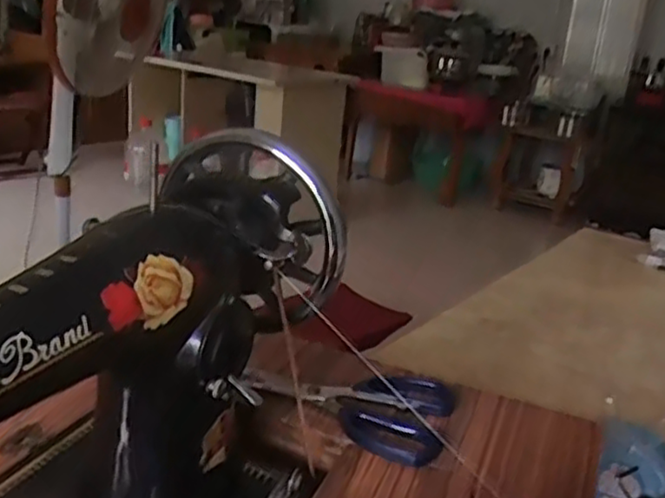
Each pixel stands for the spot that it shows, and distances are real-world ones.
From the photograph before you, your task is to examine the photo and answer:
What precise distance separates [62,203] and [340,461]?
178.2 cm

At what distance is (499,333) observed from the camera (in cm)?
123.1

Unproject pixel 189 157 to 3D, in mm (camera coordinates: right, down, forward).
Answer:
(-96, -62, 466)

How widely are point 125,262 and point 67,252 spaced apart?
0.086ft

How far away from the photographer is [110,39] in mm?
2514

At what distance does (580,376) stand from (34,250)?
63.64 inches

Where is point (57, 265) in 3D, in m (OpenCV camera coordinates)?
(-0.124, 0.007, 0.312)

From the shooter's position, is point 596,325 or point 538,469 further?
point 596,325

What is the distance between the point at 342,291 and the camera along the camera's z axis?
6.238 ft

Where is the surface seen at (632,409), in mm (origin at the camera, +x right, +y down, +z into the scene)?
(484, 258, 1114)

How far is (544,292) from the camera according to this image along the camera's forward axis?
1506mm

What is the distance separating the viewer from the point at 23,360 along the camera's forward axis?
0.901ft

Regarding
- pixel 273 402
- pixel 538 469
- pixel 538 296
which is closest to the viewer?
pixel 538 469

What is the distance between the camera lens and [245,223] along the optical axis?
0.411 m

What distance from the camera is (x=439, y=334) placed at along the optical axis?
3.996 feet

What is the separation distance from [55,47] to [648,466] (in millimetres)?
1595

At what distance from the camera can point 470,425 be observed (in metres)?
0.553

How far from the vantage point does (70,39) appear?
175.5 cm

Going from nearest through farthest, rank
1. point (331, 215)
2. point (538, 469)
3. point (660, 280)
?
point (331, 215)
point (538, 469)
point (660, 280)

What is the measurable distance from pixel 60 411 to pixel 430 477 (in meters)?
0.269

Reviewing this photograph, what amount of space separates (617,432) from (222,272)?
59.0 centimetres

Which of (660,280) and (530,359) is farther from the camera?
(660,280)

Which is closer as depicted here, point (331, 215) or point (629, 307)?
point (331, 215)
